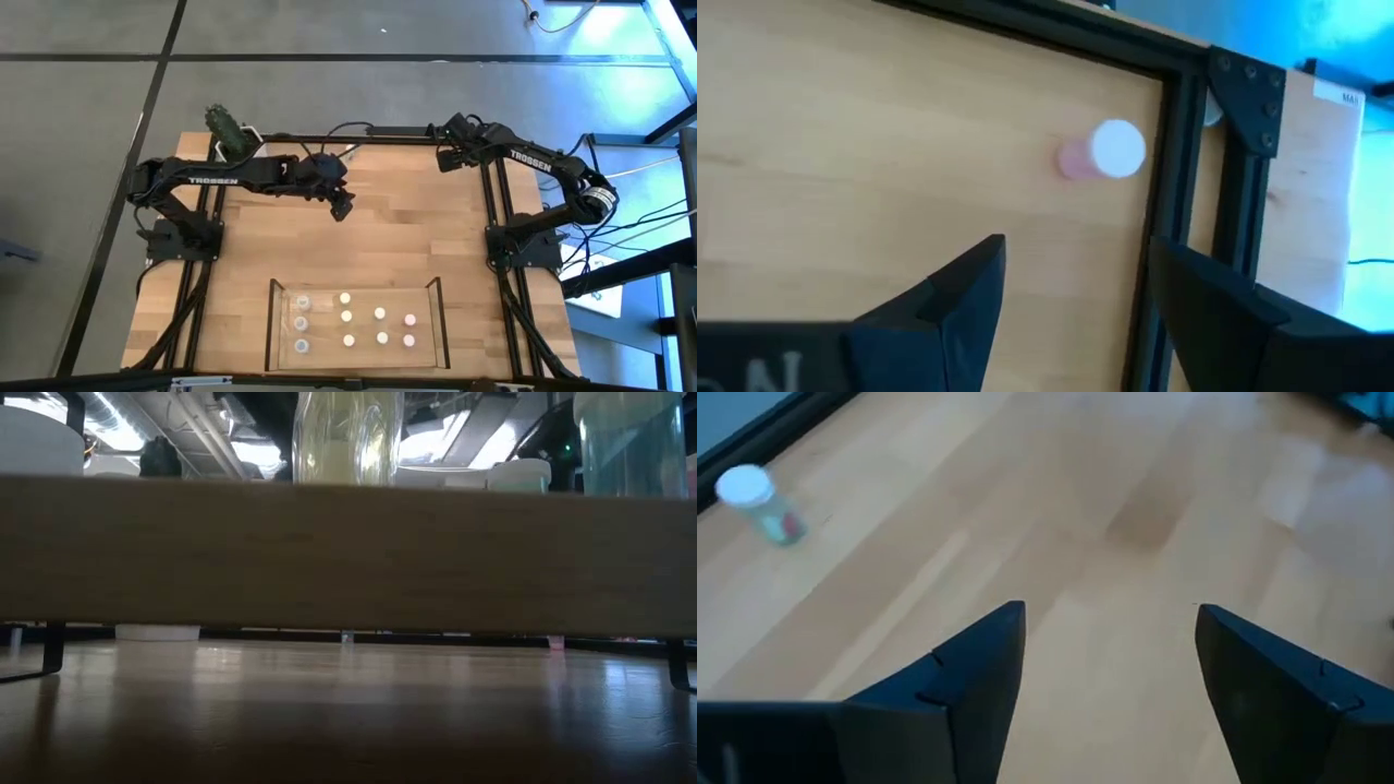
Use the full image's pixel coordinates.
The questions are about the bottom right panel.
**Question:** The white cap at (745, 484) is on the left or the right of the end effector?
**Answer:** left

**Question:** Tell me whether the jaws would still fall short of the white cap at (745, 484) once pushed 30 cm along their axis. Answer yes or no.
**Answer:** no

